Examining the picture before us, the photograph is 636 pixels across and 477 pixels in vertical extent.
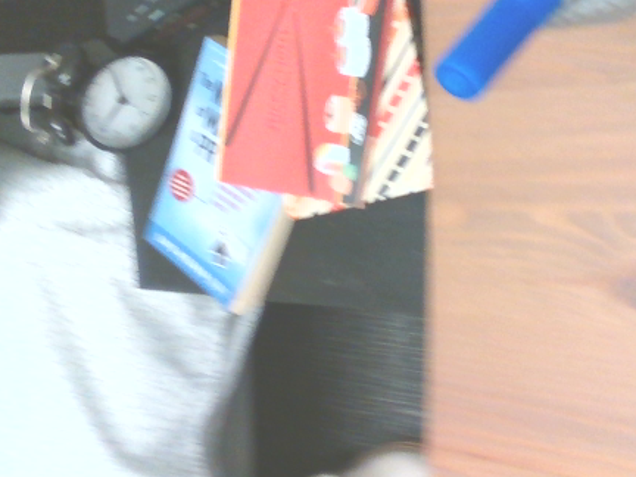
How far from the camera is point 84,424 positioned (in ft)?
2.856

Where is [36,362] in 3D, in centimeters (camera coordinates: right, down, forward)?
(-26.9, 11.8, 88.1)

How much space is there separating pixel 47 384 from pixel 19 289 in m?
0.096

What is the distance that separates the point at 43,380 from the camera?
2.892 feet

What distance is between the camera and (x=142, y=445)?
87.6cm

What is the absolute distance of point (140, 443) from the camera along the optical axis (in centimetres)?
87.5

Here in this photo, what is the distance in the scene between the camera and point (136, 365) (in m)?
0.853

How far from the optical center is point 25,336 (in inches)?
34.64

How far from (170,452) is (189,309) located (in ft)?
0.481

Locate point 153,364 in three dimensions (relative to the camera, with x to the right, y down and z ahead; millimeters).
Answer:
(-153, 117, 854)

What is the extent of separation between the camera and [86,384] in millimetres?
867

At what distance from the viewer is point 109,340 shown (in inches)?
33.53

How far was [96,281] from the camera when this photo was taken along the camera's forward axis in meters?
0.844

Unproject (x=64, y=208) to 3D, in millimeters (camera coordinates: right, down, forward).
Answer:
(-238, -29, 853)
